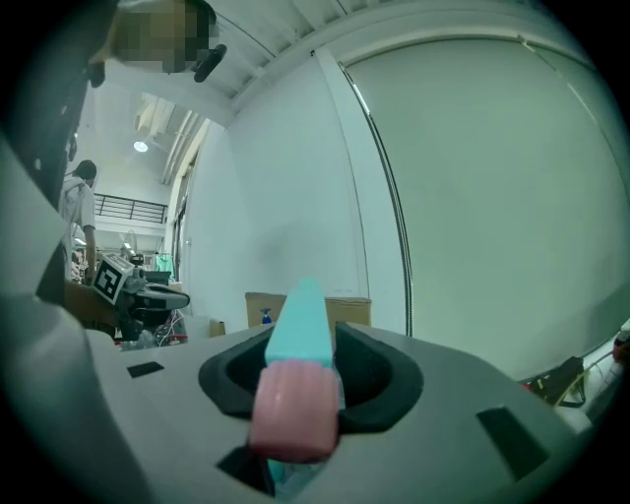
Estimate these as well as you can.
What depth would a depth sensor at the camera report for the surface at column 371, row 209? Somewhere near 40.8 cm.
At what distance from the camera does the surface at column 234, row 249 appear? Looks like 83.9 cm.
From where this photo was taken, how far away is the surface at column 396, row 128? That's 52.7 cm.
Quick one: the surface at column 212, row 161 nearer the lens than the surface at column 251, row 285? No.
So how far is the surface at column 371, row 209 from the surface at column 251, row 285? Straight line: 66.1 cm.
